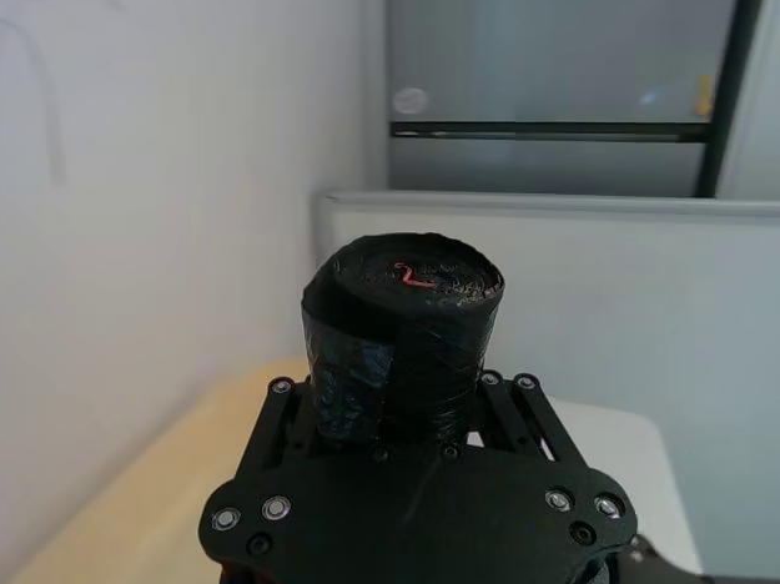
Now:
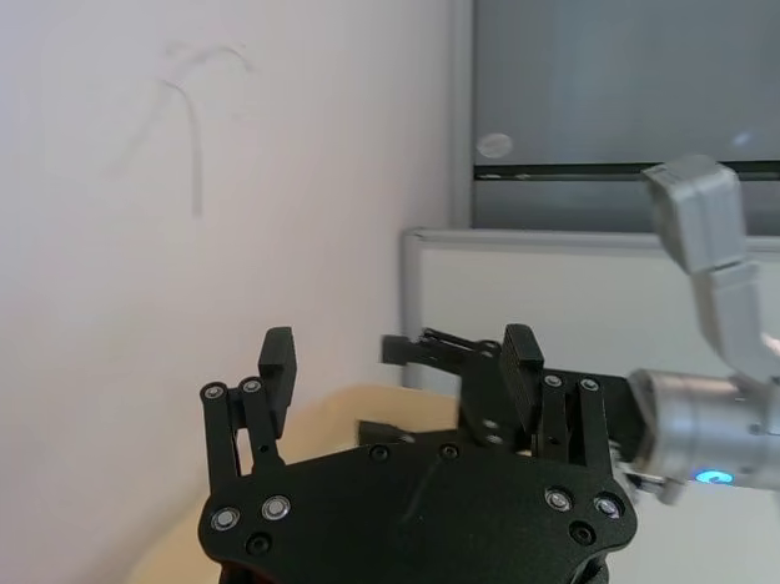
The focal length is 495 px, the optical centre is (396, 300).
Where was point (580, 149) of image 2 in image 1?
[496, 106]
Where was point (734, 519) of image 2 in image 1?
[629, 468]
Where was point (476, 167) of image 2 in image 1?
[392, 124]
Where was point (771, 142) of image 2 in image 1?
[672, 105]
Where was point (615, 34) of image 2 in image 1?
out of view
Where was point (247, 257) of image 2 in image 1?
[132, 230]
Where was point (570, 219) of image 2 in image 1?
[487, 178]
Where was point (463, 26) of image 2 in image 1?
out of view
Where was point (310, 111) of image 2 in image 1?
[198, 61]
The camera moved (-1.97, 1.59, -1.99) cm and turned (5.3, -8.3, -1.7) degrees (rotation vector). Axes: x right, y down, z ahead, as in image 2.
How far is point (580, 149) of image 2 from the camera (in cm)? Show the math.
In image 1: (496, 106)
Lens distortion: small
Without the rotation = (496, 106) rotated by (-5.3, 8.3, 1.7) degrees = (574, 155)
Parallax in x = 574 - 580 = -6 px, too small to triangulate
Estimated depth ~ 86.3 cm
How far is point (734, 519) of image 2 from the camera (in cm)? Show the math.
In image 1: (629, 468)
Lens distortion: small
Without the rotation = (629, 468) rotated by (-5.3, 8.3, 1.7) degrees = (729, 547)
Parallax in y = 547 - 519 = 28 px
Pixels from centre = 547 - 300 = 247 px
Depth = (focal length * move down - pixels from centre * move ahead) / parallax = (495 * 1.59 - 247 * (-1.99)) / 28 = (787.05 - (-491.53)) / 28 = 1278.58 / 28 = 45.7 cm
